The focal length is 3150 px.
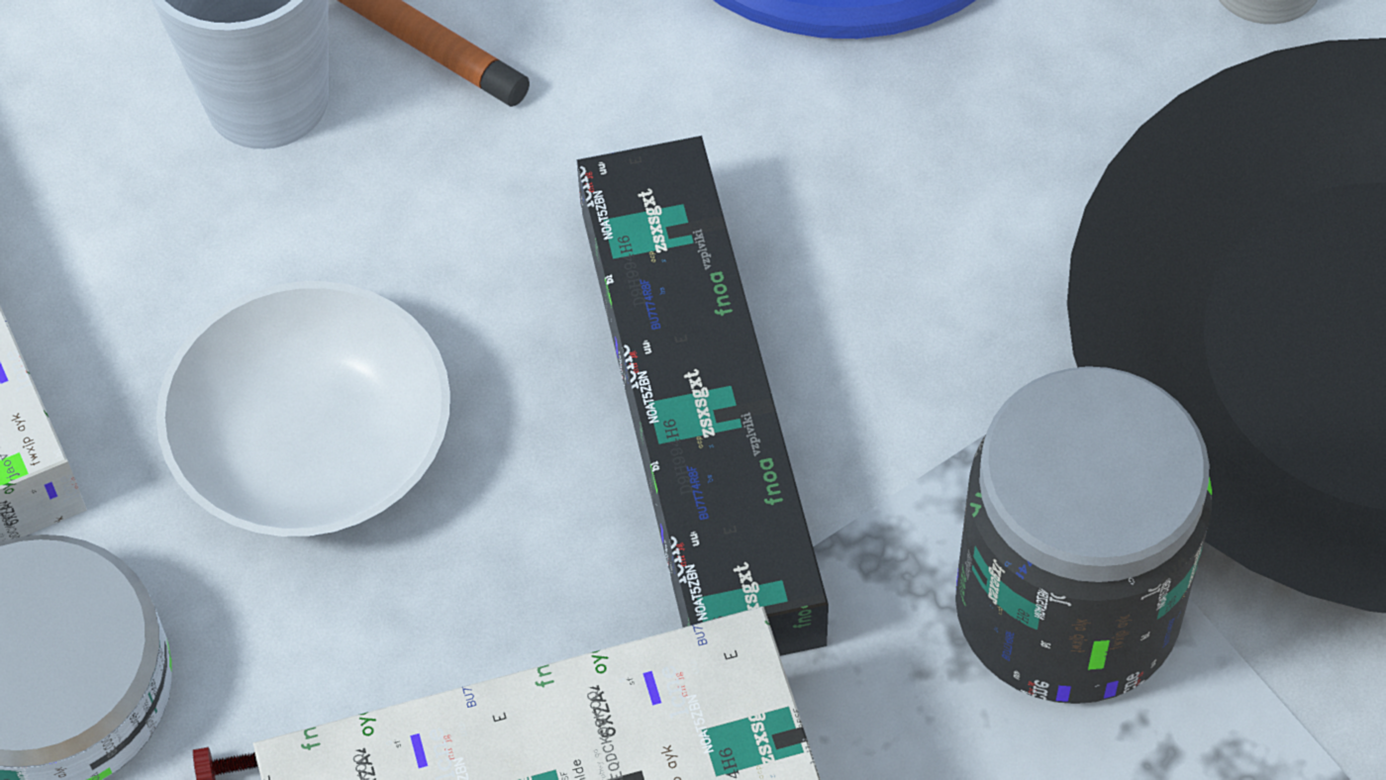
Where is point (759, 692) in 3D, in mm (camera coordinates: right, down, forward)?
(21, 96, 1001)

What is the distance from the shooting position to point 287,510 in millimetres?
1099

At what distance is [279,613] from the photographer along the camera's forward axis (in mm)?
1086

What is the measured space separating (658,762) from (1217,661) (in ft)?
0.677

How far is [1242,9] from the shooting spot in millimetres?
1199

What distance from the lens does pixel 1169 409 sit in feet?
3.276

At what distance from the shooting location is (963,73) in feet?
3.916

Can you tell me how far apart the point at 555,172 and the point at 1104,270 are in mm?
208

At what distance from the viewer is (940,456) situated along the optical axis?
1.112 m

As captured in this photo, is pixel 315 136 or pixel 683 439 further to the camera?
pixel 315 136

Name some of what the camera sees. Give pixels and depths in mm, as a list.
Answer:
- bowl (303, 408): 1121 mm
- bolt (220, 765): 1048 mm

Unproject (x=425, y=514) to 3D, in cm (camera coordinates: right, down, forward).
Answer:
(-9.4, 4.4, 110.4)

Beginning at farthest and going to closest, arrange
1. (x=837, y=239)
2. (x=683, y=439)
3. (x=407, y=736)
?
(x=837, y=239), (x=683, y=439), (x=407, y=736)

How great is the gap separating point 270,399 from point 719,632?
208 millimetres

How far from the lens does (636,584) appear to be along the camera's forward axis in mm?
1089

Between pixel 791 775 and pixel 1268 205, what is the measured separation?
1.020ft

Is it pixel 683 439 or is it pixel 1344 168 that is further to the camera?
pixel 1344 168

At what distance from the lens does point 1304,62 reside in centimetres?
116.5
